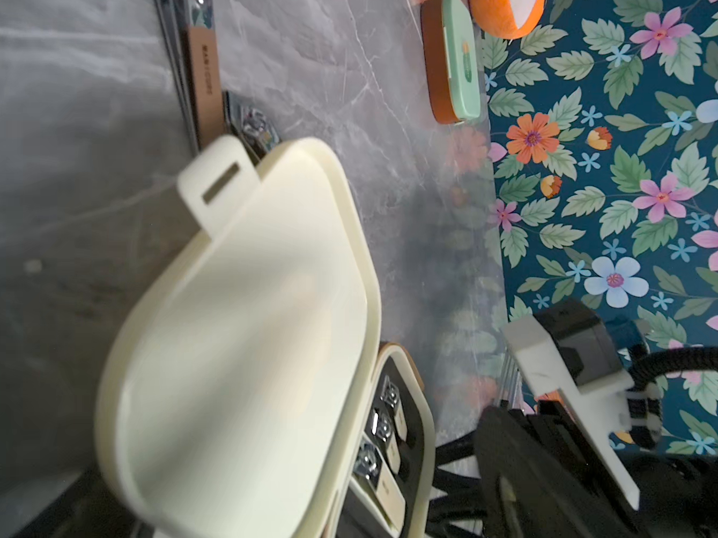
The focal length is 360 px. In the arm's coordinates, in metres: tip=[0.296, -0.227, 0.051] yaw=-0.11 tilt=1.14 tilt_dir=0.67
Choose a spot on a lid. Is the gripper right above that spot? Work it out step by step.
Lid: pixel (458, 25)
Where the gripper would land: (230, 404)
Offset right in the image ≈ 0.220 m
Offset up in the image ≈ 0.271 m
Image right, in the arm's axes = (cos(yaw), sin(yaw)) = (cos(-0.11), sin(-0.11)) = (0.994, -0.110)
Image up, in the arm's axes = (-sin(yaw), cos(yaw)) = (0.110, 0.994)
Move = offset right × image right + offset up × image up = 0.220 × (0.994, -0.110) + 0.271 × (0.110, 0.994) = (0.248, 0.245) m
New position = tip + move = (0.296, -0.227) + (0.248, 0.245) = (0.544, 0.018) m
Length of the move = √(0.248² + 0.245²) = 0.349 m
Lined up (within 0.02 m)? 0.349 ≥ 0.02, so no
